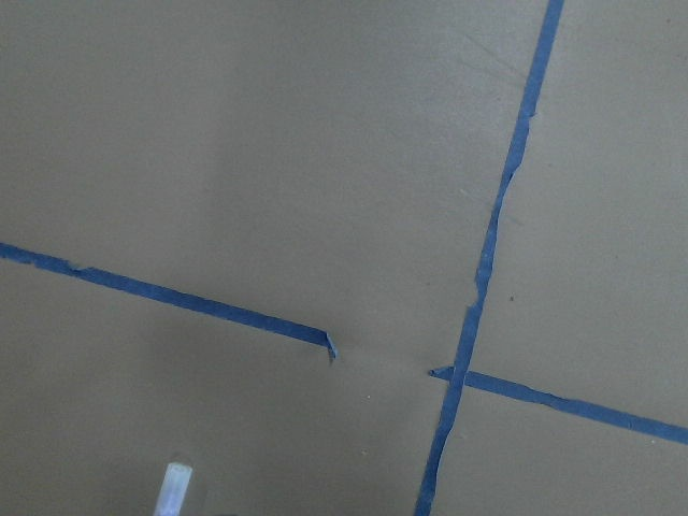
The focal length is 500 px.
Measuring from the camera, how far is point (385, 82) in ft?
1.111

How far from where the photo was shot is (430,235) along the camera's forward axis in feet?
1.088

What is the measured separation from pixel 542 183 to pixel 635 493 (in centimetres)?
20.9

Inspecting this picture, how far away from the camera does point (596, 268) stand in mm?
327

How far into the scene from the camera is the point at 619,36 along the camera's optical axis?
33.5 centimetres

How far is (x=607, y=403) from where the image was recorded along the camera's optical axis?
0.322m

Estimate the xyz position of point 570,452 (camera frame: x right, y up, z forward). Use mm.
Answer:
(145, -126, 321)

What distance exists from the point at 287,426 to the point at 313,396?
0.026 meters

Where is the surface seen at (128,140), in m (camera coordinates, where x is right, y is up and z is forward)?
(-0.149, 0.080, 0.342)

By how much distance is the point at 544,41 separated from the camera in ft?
1.105

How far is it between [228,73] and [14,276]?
20.2 centimetres

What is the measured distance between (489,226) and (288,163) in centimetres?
14.1

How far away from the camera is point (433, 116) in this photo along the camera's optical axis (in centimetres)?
33.6

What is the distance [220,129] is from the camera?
340 mm

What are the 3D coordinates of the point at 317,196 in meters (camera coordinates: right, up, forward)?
(-0.019, 0.041, 0.336)

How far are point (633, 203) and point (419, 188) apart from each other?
14.1 cm

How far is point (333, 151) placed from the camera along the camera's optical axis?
337mm

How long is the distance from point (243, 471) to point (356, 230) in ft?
0.575
